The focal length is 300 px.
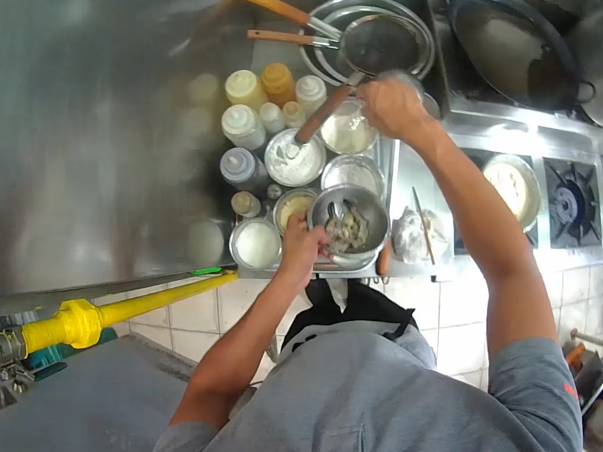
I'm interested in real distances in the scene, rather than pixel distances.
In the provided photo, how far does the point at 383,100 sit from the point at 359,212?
0.856ft

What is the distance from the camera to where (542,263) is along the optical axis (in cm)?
132.8

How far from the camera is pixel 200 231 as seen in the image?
673mm

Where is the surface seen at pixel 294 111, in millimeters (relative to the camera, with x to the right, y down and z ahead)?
(-19, -254, 642)

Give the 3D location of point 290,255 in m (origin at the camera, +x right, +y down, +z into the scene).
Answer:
(-0.017, 0.048, 0.491)

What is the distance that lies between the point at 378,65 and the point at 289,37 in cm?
23.6

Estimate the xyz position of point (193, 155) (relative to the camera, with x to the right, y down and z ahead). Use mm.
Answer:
(-230, -148, 603)

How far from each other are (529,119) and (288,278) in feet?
2.850

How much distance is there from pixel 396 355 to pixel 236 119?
0.515 metres

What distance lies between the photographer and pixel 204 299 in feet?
4.991

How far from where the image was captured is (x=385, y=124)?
39.9 centimetres

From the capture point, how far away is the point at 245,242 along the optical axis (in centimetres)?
74.0

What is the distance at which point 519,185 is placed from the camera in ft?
2.228

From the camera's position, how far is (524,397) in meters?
0.181

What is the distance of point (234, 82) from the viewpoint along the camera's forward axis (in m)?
0.561

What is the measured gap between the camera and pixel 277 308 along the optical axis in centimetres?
47.4
